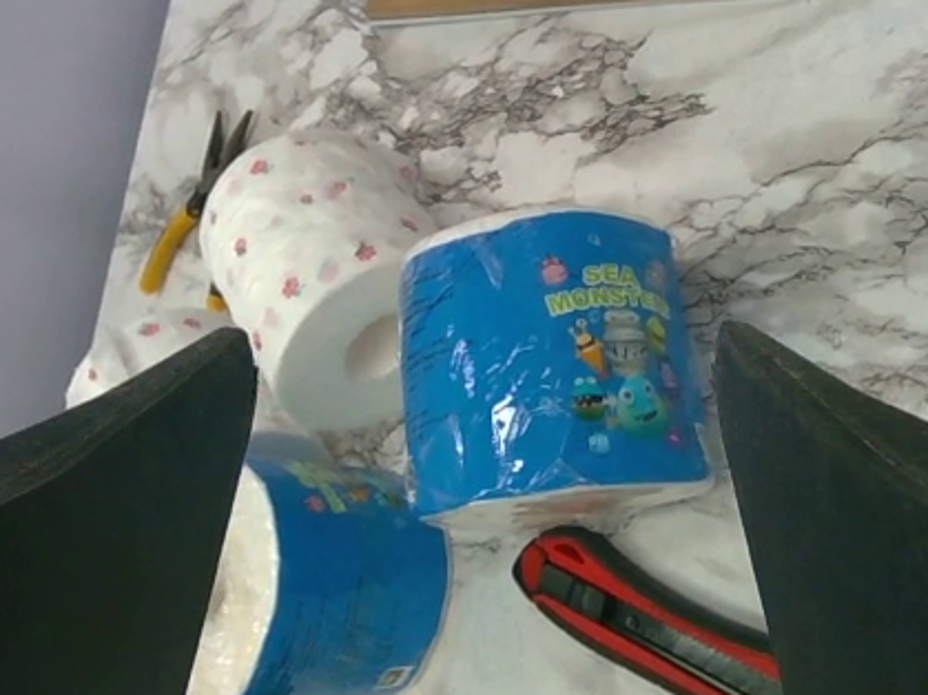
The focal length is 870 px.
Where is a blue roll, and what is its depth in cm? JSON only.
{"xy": [550, 384], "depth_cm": 28.8}
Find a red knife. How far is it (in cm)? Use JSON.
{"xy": [605, 603], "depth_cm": 34.5}
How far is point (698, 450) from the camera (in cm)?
30.6
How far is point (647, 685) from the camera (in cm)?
34.4
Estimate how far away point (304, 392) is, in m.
0.40
